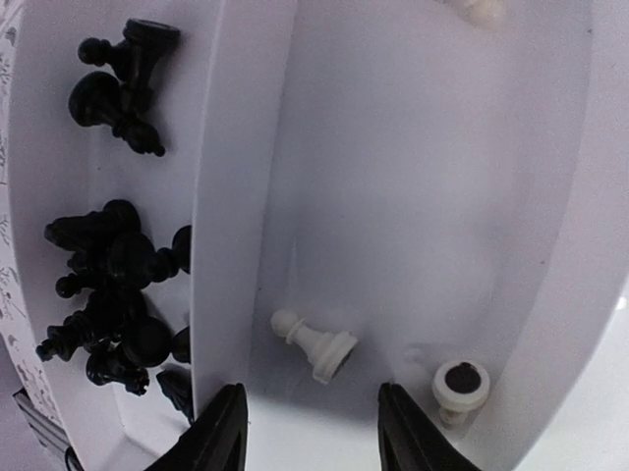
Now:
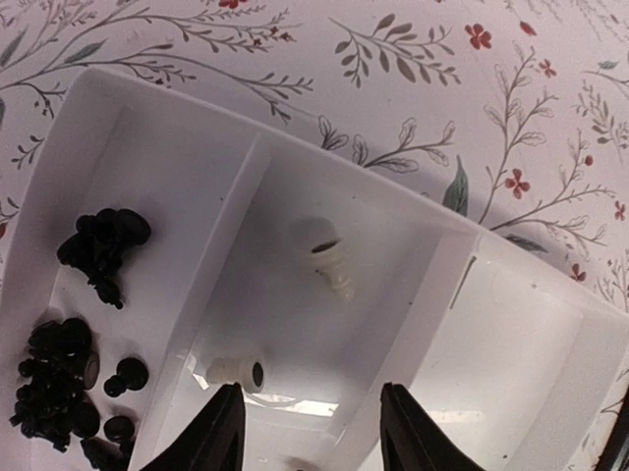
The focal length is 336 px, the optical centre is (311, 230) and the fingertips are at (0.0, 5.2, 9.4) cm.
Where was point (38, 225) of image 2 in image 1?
[39, 84]
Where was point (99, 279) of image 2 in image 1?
[126, 122]
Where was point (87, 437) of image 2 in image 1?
[157, 365]
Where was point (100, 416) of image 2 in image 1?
[167, 329]
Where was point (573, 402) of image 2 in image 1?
out of view
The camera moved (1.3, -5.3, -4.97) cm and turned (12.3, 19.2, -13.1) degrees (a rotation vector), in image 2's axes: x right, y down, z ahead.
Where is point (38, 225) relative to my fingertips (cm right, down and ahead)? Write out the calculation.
Same point in image 1: (39, 84)
Lens distortion: too large to triangulate
Estimated depth ≈ 10.8 cm
Right of the camera ≈ -11.4 cm
Down from the camera ≈ -0.2 cm
Offset = (right, down, depth) - fingertips = (-11.4, -0.2, 10.8) - (0.0, 5.2, 9.4) = (-11.4, -5.4, 1.4) cm
Is that point where the fingertips would close? no
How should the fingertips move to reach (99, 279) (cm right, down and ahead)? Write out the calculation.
Same point in image 1: (126, 122)
Lens distortion: too large to triangulate
Estimated depth ≈ 12.3 cm
Right of the camera ≈ -9.1 cm
Down from the camera ≈ 2.1 cm
Offset = (right, down, depth) - fingertips = (-9.1, 2.1, 12.3) - (0.0, 5.2, 9.4) = (-9.1, -3.1, 2.9) cm
Is that point where the fingertips would close? no
